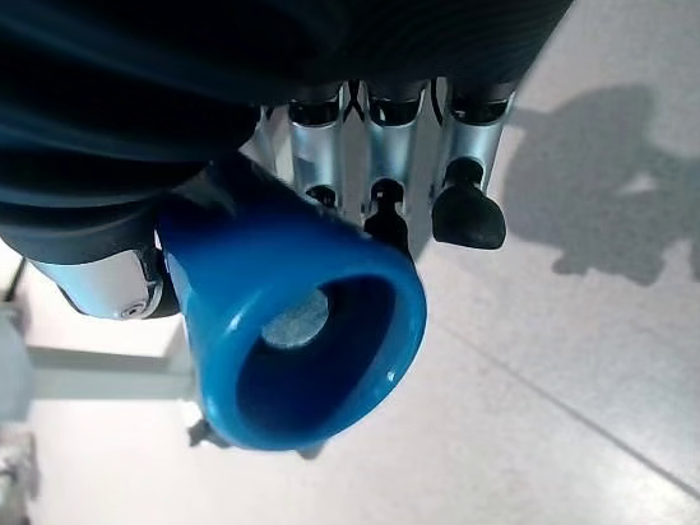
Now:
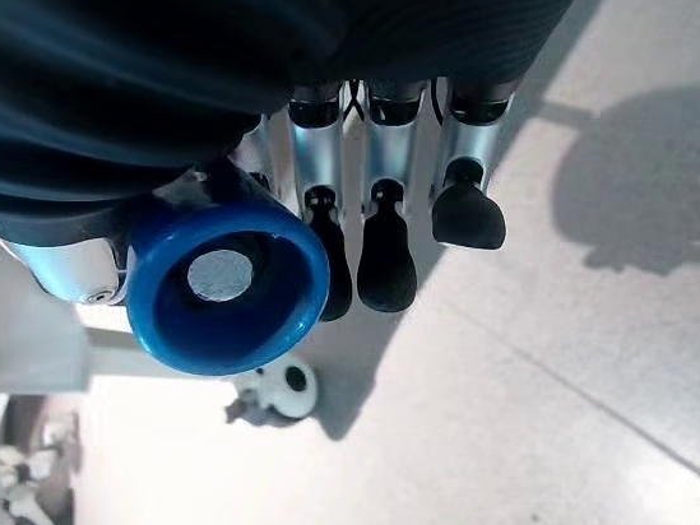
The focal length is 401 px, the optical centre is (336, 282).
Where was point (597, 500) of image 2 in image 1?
[578, 515]
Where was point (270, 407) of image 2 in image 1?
hidden
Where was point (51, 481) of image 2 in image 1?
[5, 509]
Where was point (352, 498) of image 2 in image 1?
[327, 521]
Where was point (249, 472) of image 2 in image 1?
[217, 495]
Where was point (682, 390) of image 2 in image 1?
[659, 399]
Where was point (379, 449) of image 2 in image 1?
[354, 467]
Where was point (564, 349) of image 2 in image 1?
[540, 359]
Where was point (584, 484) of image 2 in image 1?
[564, 499]
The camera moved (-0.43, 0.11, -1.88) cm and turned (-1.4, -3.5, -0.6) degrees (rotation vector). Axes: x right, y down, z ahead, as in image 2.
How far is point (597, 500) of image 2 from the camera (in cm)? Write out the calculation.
Match in image 1: (578, 515)
Lens distortion: small
Corrected for the turn = (578, 515) rotated by (1.4, 3.5, 0.6) degrees = (606, 514)
Parallax in y = 514 − 500 = 14 px
Pixels from centre = 514 − 282 = 232 px
Depth = (focal length × move down − pixels from centre × move ahead) / parallax = (401 × 0.11 − 232 × (-1.88)) / 14 = (44.11 − (-436.16)) / 14 = 480.27 / 14 = 34.3 cm
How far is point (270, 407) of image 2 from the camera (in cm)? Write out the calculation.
Match in image 1: hidden, so can't triangulate
Depth by eye ≈ 56.3 cm
